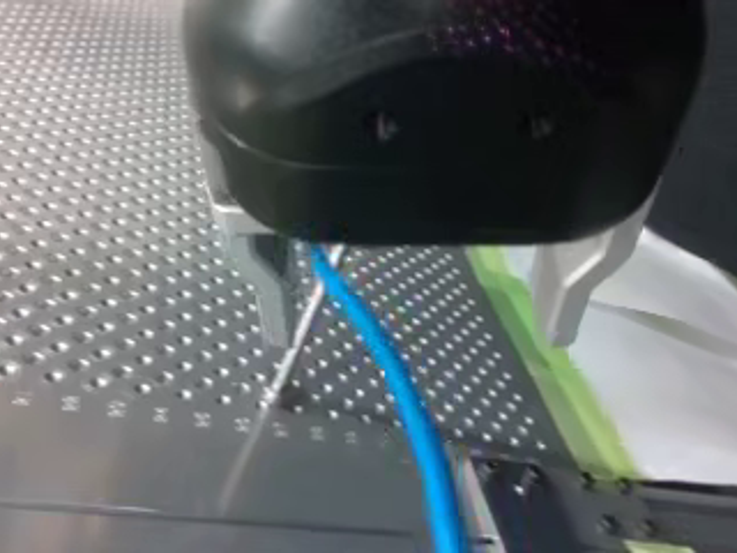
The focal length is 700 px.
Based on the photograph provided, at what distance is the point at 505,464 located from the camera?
15.60 inches

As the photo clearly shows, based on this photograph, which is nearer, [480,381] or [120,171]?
[480,381]

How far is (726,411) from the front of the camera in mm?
574

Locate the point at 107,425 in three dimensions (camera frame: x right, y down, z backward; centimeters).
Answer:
(-11.8, 6.7, -31.6)

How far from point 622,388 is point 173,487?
359 millimetres

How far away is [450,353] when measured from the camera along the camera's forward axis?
0.472 meters

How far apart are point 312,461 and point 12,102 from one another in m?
0.351

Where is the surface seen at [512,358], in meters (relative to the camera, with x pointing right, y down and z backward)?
(0.103, 0.058, -0.499)

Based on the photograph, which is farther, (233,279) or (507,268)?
(507,268)

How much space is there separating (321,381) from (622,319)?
13.80 inches

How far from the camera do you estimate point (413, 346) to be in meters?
0.463

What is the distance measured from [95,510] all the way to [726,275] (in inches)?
32.23

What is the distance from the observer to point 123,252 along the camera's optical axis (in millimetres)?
419

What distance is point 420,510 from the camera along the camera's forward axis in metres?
0.350

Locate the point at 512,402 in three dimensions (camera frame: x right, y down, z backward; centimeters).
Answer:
(9.4, 8.2, -45.7)

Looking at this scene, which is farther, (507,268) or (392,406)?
(507,268)

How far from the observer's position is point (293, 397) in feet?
1.238

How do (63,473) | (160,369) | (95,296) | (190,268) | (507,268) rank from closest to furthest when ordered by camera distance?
(63,473)
(160,369)
(95,296)
(190,268)
(507,268)

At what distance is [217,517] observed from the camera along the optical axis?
0.300 meters

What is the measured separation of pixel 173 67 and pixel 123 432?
0.450 m

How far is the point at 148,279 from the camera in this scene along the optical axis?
40.8 centimetres

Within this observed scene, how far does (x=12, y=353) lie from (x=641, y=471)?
37.6 cm

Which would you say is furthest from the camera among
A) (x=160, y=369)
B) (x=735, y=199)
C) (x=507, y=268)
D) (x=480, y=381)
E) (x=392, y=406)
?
(x=735, y=199)
